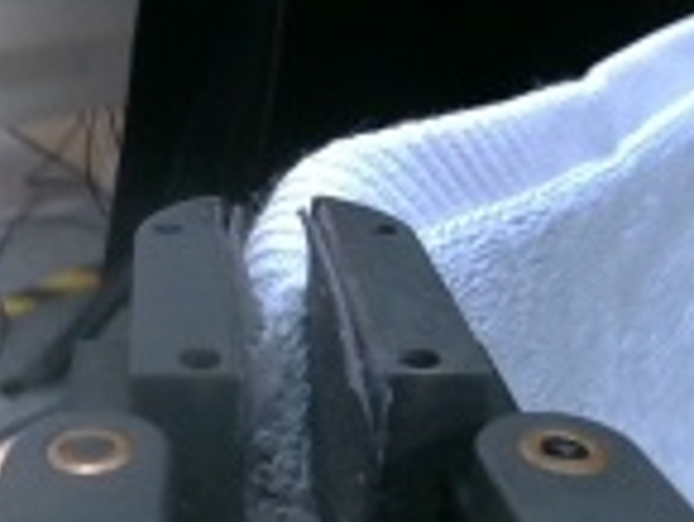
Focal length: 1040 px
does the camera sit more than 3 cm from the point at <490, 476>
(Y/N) Y
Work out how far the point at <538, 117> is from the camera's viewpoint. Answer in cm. 17.1 cm
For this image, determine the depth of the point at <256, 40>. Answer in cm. 163.4 cm
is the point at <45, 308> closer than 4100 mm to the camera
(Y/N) Y
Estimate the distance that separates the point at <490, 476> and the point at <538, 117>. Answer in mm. 108 mm
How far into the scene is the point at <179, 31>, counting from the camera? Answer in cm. 158.8 cm
